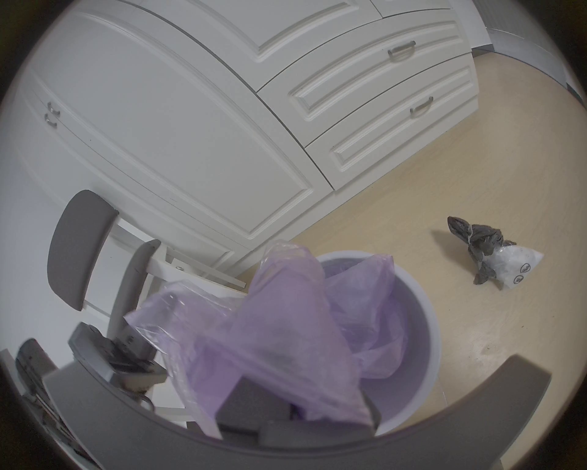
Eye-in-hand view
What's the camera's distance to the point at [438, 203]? 33.8 centimeters
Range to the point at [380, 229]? 42.8 centimeters
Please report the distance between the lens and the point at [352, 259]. 19.4 centimeters
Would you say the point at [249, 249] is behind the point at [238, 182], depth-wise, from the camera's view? yes
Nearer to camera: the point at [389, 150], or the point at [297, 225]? the point at [389, 150]
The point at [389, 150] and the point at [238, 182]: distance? 47.9 centimeters
